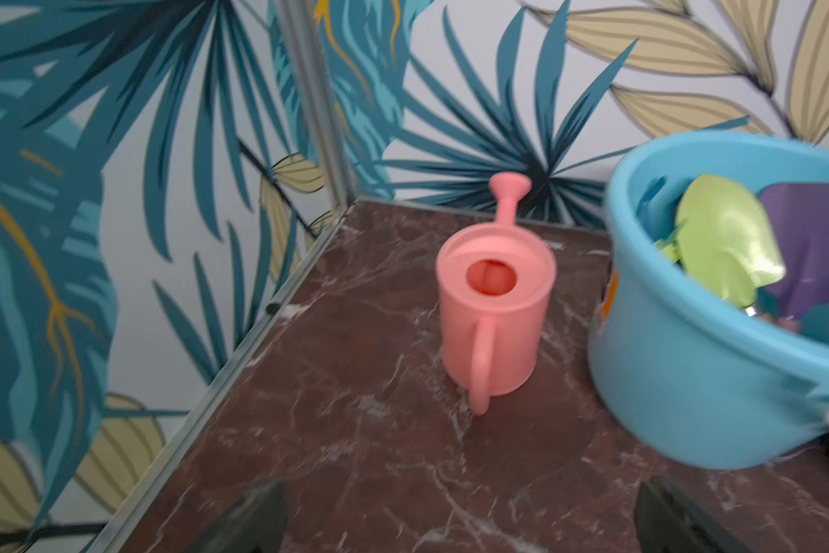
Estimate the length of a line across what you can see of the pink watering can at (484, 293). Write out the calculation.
Physical size ≈ 8.4 cm
Opposite edges: (439, 297), (551, 289)
Apparent size = √((551 - 439)² + (297 - 289)²) = 112 px
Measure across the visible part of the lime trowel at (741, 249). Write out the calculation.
Physical size ≈ 9.4 cm
Opposite edges: (678, 205), (782, 278)
Apparent size = √((782 - 678)² + (278 - 205)²) = 127 px
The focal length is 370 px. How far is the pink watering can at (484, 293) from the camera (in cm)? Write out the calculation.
Depth = focal length × physical size / apparent size = 370 × 8.4 / 112 = 27.8 cm
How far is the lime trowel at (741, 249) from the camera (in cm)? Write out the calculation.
Depth = focal length × physical size / apparent size = 370 × 9.4 / 127 = 27.4 cm
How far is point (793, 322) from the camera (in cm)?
29.7
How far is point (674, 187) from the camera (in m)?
0.31
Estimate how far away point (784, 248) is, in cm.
30.4
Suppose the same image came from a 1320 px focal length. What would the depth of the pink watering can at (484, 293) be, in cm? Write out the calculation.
Depth = focal length × physical size / apparent size = 1320 × 8.4 / 112 = 99.0 cm
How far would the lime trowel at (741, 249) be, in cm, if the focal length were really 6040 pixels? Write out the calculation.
Depth = focal length × physical size / apparent size = 6040 × 9.4 / 127 = 447.1 cm
